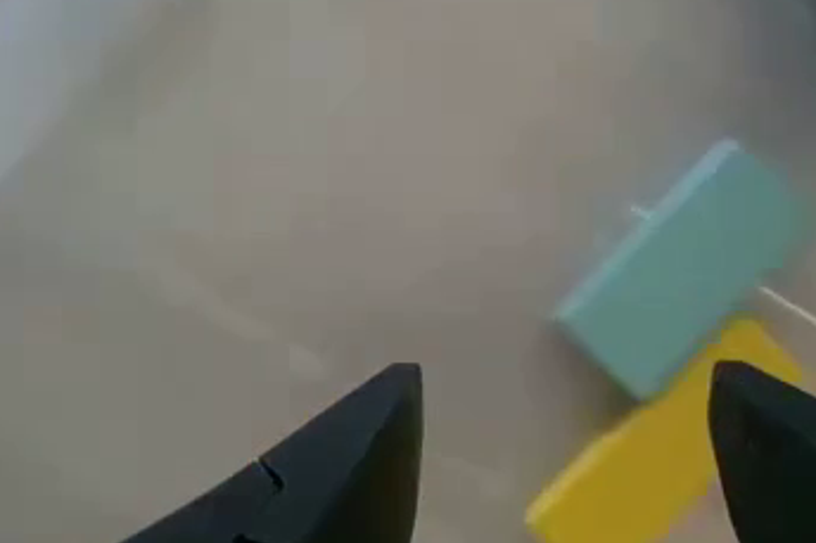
[request] Along the approach axis only, how far from the fingertips to the yellow block at column 646, row 487?
A. 4.9 centimeters
B. 2.6 centimeters
[reply] A
[request] What distance along the pointing axis separates the jaws from the teal block at column 684, row 302?
A. 11.8 centimeters
B. 6.5 centimeters
[reply] B
[request] How far left or right of the fingertips is the yellow block at column 646, row 487?
[reply] Right: 1.9 centimeters
